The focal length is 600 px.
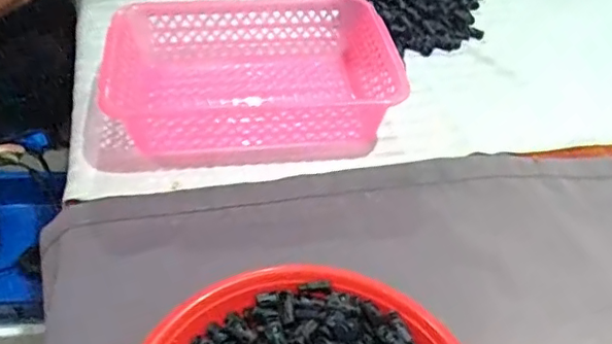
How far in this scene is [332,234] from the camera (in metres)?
0.56

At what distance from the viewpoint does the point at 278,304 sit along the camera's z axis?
48.5cm

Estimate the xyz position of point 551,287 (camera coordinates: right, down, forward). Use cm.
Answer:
(21.8, 10.3, 55.1)

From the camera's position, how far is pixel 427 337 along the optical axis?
18.70 inches

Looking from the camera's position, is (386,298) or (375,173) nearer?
(386,298)

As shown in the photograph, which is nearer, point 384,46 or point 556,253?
point 556,253

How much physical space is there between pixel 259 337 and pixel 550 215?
319mm

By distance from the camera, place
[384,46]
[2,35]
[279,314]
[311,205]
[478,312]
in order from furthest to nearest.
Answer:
1. [2,35]
2. [384,46]
3. [311,205]
4. [478,312]
5. [279,314]

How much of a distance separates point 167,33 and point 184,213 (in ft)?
0.88

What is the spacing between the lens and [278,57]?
30.20 inches

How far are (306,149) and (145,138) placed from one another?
168mm

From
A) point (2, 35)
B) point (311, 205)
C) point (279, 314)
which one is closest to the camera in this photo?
point (279, 314)

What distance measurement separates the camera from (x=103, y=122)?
0.65 metres

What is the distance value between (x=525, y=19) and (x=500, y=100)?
21.7 centimetres

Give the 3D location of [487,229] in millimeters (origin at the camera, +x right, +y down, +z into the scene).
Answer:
(171, 54, 580)

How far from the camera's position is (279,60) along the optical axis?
30.13 inches

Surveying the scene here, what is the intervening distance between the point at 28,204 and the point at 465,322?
697 mm

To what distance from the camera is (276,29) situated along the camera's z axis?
2.478 ft

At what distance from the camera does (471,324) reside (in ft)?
1.73

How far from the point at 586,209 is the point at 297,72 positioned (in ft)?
1.18

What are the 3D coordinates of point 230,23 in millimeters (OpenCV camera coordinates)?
(-93, -183, 736)

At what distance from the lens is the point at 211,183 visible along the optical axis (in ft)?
2.01

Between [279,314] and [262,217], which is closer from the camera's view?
[279,314]
